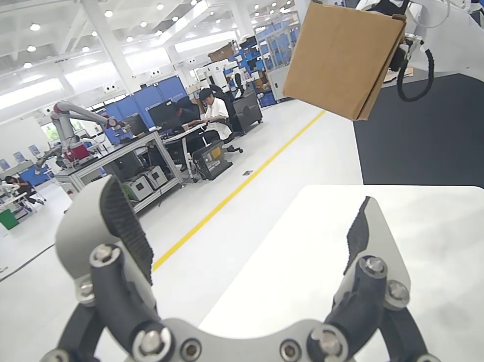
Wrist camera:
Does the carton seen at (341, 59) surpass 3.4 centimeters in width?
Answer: yes
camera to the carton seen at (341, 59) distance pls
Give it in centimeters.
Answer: 19.1 centimeters
